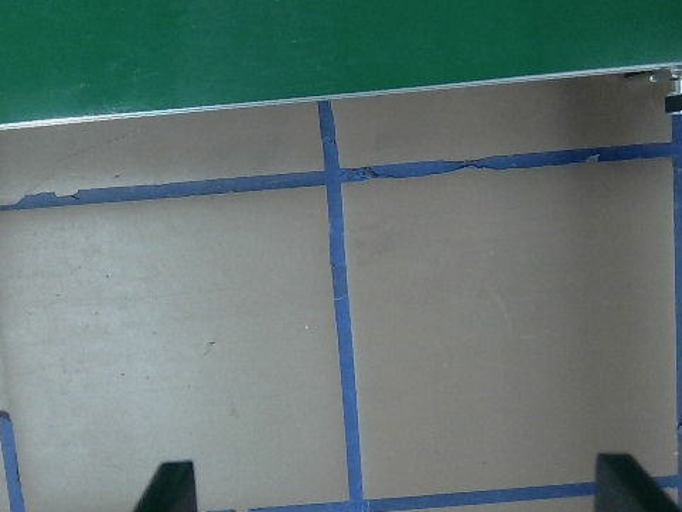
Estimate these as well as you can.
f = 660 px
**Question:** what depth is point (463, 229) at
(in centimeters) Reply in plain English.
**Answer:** The depth is 45 cm.

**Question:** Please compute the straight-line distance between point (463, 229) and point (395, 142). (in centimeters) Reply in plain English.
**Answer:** About 8 cm.

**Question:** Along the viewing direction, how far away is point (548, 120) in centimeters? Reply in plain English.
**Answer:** 44 cm from the camera.

